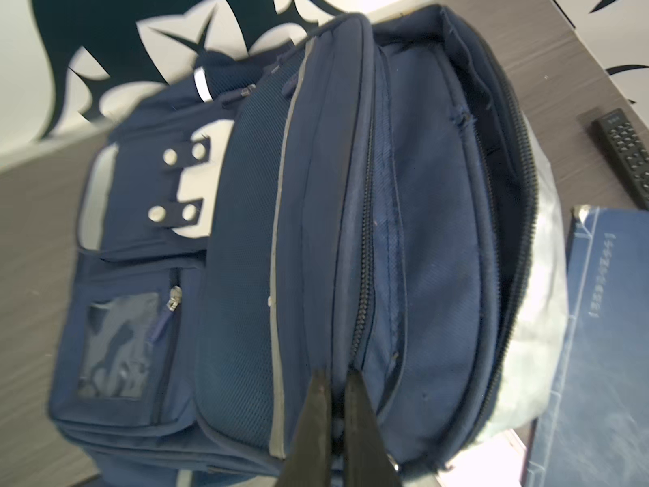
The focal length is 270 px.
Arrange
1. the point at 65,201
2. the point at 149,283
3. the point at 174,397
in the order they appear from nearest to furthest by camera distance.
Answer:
the point at 174,397 < the point at 149,283 < the point at 65,201

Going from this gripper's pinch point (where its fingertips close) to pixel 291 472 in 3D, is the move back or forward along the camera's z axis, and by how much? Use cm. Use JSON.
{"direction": "back", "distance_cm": 4.0}

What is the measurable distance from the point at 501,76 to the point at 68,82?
0.476 m

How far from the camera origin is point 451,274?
10.3 cm

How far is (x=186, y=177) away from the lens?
1.003 ft

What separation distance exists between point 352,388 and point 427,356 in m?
0.038

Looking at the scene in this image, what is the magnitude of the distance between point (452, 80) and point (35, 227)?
1.563 ft

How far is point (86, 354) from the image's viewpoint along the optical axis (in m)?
0.281

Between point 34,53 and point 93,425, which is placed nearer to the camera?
point 93,425

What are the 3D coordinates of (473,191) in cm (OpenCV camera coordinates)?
(6.0, -1.9, 10.6)

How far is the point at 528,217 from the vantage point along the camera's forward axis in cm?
10.1

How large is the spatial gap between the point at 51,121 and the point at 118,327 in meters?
0.301

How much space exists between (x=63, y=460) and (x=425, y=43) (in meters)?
0.477

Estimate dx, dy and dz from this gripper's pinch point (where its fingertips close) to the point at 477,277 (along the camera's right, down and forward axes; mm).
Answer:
(55, -36, 4)

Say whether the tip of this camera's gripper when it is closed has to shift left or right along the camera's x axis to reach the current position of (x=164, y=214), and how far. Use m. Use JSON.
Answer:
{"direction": "left", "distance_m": 0.174}

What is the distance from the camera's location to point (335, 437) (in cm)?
7.1

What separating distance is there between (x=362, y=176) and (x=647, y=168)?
0.505 metres

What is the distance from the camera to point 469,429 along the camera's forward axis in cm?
10.1

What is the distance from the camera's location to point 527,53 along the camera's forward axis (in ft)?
1.353

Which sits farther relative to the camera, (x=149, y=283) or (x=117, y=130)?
(x=117, y=130)

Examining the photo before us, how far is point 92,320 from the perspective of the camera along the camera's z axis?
0.952ft

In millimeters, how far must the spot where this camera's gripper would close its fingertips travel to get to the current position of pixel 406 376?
32

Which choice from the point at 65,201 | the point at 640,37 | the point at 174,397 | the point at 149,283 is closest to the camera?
the point at 174,397

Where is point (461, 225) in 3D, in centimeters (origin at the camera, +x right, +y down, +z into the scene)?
(5.4, -0.7, 10.5)

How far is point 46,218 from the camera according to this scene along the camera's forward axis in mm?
351

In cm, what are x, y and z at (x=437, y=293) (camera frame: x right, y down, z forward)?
(4.4, 1.8, 10.4)

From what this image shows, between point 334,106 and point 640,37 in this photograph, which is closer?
point 334,106
